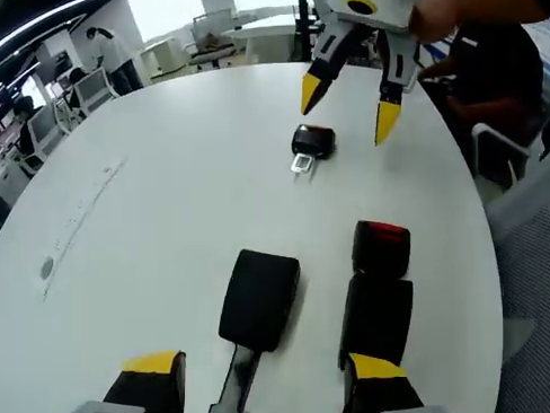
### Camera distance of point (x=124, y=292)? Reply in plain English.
19.8 centimeters, roughly.

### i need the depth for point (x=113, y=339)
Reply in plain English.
Maybe 16.5 centimeters.

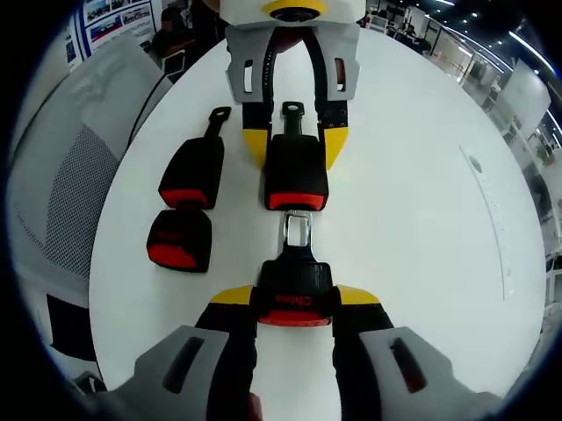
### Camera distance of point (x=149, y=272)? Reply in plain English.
12.9 centimeters, roughly.

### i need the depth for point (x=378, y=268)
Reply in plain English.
Maybe 14.2 centimeters.

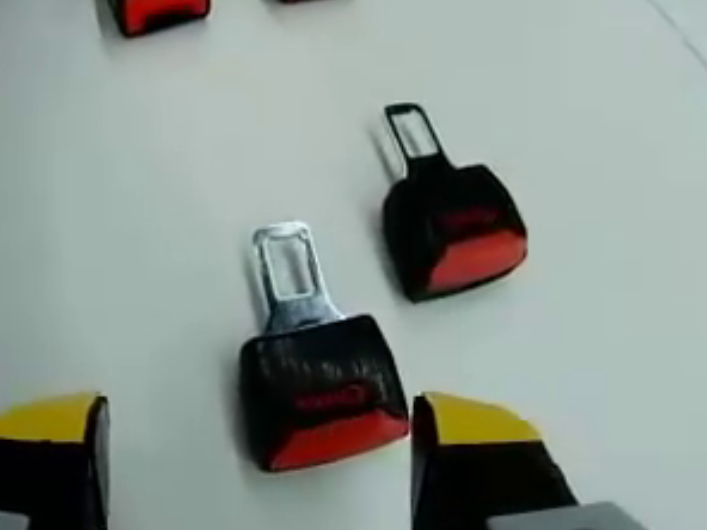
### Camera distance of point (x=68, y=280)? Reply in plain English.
17.2 centimeters, roughly.

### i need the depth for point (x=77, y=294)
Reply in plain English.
Maybe 17.1 centimeters.

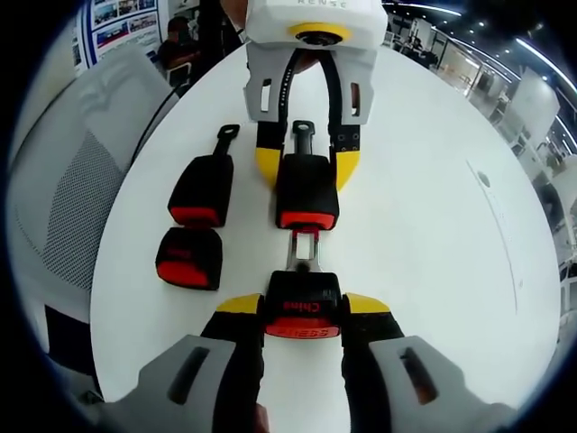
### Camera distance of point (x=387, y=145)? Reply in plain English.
24.4 centimeters, roughly.

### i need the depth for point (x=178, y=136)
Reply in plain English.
Maybe 23.1 centimeters.

